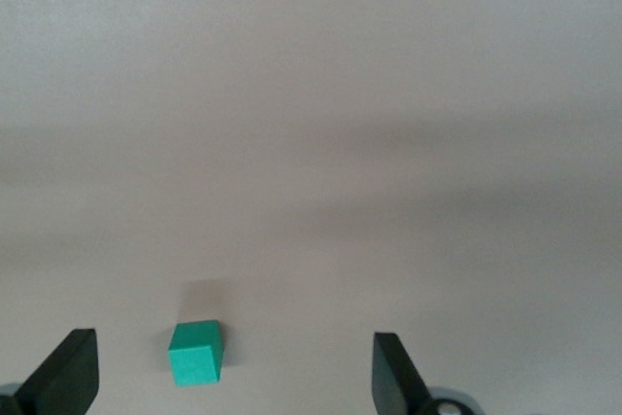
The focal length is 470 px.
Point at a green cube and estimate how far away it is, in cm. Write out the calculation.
Location: (197, 350)
Edge pixels: (193, 321), (200, 384)
Size in pixels = sqrt((200 - 193)^2 + (384 - 321)^2) = 63 px
Actual size ≈ 6.8 cm
Depth = focal length * actual size / size in pixels = 470 * 6.8 / 63 = 50.7 cm
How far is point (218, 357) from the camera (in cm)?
51.8
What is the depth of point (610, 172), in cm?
49.7
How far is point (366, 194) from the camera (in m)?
0.504
